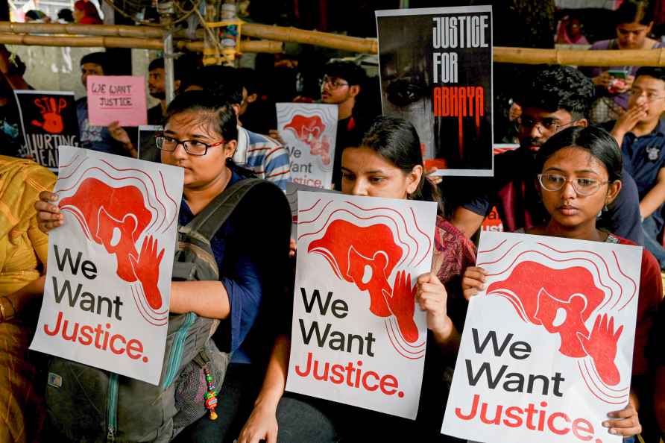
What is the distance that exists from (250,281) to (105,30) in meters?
2.81

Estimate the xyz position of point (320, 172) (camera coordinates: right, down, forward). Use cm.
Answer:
(-7, -31, 372)

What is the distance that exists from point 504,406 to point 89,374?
1.09 m

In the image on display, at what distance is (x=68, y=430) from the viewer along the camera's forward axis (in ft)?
5.29

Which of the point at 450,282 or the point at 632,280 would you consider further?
the point at 450,282

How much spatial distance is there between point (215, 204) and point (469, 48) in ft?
3.82

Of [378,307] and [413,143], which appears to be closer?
[378,307]

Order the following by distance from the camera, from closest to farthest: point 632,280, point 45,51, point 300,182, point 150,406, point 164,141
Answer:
point 632,280 → point 150,406 → point 164,141 → point 300,182 → point 45,51

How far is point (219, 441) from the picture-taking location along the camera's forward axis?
167 cm

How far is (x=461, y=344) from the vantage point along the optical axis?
1.40 metres

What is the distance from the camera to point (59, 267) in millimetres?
1684

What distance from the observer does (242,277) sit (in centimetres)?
170

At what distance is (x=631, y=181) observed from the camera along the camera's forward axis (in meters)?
2.22

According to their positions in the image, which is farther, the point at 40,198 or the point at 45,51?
the point at 45,51

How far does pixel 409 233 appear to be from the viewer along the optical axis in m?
1.45

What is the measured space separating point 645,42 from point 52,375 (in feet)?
15.2

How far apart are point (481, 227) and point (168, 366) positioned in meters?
1.69

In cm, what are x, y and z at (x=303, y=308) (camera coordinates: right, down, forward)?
(-8, 23, 157)

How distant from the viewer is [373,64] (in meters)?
6.29

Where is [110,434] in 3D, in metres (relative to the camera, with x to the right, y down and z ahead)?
(-0.59, 0.57, 1.57)

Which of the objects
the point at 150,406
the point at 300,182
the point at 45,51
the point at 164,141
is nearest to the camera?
the point at 150,406

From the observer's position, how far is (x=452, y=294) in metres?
1.62

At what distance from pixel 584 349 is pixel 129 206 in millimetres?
1192
